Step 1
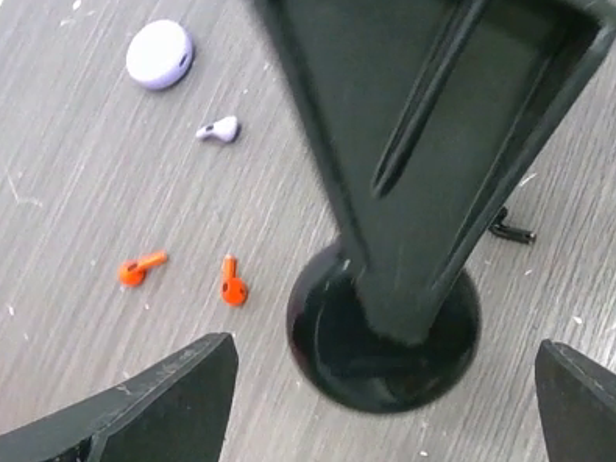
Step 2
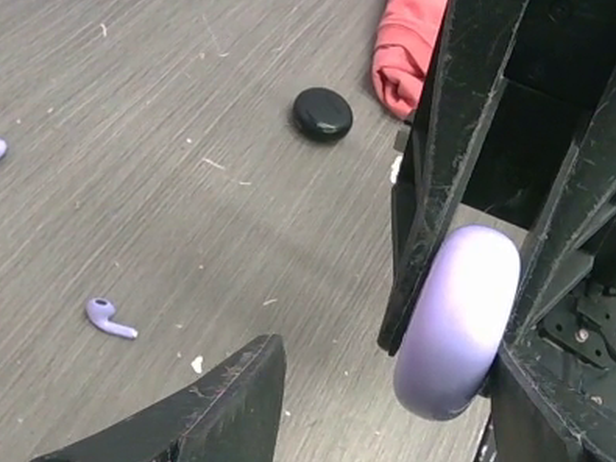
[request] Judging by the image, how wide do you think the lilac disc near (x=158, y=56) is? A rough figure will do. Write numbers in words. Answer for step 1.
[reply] Five centimetres
